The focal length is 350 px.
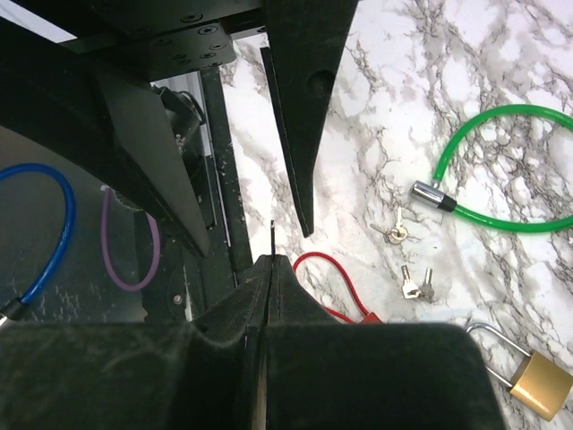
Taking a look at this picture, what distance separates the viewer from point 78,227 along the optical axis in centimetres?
49.5

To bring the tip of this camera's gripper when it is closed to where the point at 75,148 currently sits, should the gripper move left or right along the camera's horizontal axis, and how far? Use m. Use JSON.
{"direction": "left", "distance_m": 0.055}

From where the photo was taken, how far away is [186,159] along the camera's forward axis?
1.567ft

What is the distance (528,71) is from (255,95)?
0.411m

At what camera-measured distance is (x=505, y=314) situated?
16.34 inches

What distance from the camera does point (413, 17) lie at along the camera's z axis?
1.860 feet

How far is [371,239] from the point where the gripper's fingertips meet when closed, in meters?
0.329

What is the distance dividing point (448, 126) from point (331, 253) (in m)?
0.251

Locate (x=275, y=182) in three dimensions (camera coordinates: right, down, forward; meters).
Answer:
(-0.019, -0.049, 0.495)

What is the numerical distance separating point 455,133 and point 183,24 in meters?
0.478

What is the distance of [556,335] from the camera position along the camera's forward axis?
0.403m

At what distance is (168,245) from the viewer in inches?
18.73

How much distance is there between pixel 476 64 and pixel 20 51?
0.603 m

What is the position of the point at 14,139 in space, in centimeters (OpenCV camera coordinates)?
(-43.4, -12.3, 55.0)

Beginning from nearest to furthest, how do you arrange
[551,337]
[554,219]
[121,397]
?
[121,397], [551,337], [554,219]

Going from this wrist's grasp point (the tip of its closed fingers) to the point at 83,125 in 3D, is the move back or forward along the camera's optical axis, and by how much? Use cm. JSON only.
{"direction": "back", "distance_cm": 5.6}

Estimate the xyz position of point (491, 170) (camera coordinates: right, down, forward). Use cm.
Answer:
(27.4, -6.3, 47.3)

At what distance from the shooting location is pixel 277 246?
46.5cm

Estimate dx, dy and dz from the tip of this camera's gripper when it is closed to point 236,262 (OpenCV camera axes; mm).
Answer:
(-63, 42, 320)

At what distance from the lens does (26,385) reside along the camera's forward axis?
0.100 ft

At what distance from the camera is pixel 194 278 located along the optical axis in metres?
0.460

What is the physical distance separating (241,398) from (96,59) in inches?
4.07

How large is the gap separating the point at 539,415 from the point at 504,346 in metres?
0.071

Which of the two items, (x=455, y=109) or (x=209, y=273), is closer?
(x=209, y=273)

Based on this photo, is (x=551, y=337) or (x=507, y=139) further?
(x=507, y=139)

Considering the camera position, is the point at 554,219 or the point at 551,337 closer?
the point at 551,337

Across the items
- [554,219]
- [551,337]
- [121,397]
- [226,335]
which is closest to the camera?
[121,397]
